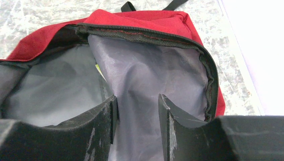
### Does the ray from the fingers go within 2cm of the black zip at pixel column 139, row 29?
no

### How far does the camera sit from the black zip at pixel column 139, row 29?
15.0cm

